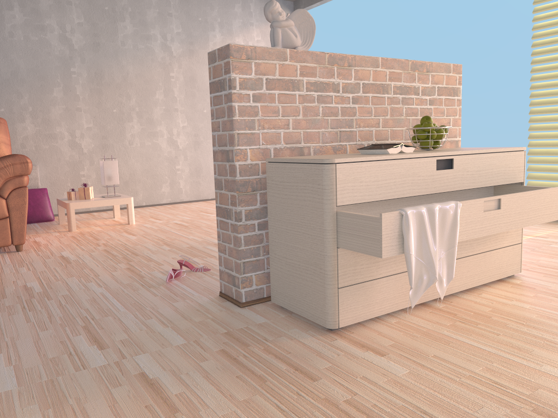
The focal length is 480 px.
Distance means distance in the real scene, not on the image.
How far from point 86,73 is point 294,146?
147 inches

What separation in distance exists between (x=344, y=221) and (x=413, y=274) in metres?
0.28

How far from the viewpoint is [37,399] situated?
4.33ft

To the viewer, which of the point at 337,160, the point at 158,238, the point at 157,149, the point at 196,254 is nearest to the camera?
the point at 337,160

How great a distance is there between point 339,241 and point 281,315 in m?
0.44

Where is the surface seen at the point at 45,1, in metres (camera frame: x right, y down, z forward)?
(-2.28, -2.02, 4.72)

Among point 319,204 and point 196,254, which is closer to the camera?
point 319,204

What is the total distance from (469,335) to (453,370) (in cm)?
28

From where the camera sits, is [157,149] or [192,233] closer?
[192,233]

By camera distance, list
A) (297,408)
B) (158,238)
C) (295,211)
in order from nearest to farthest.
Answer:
(297,408) < (295,211) < (158,238)

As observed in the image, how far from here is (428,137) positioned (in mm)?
2228

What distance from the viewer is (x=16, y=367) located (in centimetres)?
152

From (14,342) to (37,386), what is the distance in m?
0.42

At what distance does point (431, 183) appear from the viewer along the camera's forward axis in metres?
1.89

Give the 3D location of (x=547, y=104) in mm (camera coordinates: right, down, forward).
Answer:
(2072, -804, 3723)

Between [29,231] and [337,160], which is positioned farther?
[29,231]

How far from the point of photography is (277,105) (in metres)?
2.00

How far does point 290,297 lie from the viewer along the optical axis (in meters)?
1.88

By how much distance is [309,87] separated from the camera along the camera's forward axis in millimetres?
2082

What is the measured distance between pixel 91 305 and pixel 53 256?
119 cm

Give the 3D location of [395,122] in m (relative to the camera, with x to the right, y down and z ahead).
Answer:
(0.58, -0.43, 2.38)

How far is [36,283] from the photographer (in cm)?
248

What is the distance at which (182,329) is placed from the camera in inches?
70.2
